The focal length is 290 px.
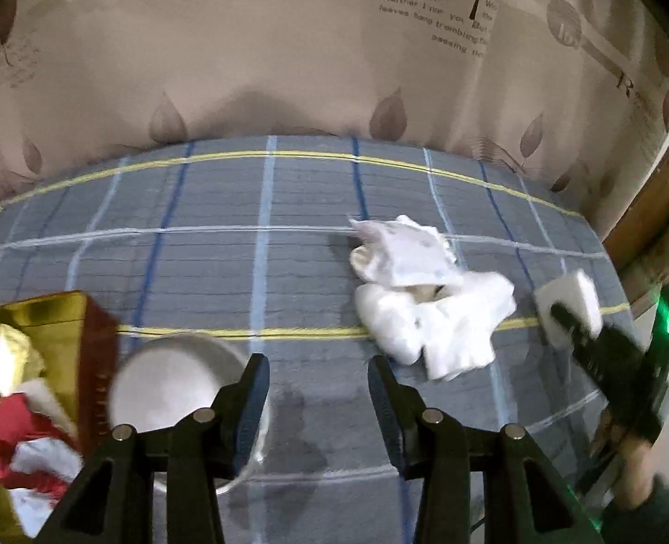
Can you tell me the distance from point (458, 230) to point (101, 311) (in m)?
0.367

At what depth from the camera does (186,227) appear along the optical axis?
0.828 ft

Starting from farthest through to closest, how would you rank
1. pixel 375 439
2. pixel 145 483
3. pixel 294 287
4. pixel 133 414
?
1. pixel 294 287
2. pixel 375 439
3. pixel 133 414
4. pixel 145 483

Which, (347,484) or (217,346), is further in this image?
(217,346)

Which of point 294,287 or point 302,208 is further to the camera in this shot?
point 302,208

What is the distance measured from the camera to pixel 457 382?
0.687ft

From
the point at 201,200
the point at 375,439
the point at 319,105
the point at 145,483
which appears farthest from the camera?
the point at 319,105

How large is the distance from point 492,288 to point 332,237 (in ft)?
0.511

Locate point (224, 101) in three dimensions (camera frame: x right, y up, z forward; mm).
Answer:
(-126, 203, 274)

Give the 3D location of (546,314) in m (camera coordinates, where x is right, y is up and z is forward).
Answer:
(0.216, -0.040, 0.227)

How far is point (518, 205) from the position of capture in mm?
373

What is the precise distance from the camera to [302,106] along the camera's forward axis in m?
0.304

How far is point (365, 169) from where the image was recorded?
1.089 feet

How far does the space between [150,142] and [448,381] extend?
43.2cm

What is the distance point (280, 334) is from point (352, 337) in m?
0.057

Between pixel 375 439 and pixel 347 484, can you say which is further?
pixel 375 439

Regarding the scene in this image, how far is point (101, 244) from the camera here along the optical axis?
22.5cm

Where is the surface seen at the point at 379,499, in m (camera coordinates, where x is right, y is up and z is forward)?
(0.034, -0.157, 0.149)

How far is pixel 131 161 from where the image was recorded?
29.0 centimetres

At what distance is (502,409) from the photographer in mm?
199

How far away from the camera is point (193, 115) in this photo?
27.7 cm

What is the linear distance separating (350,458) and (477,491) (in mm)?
115

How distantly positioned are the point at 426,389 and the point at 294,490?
0.125m
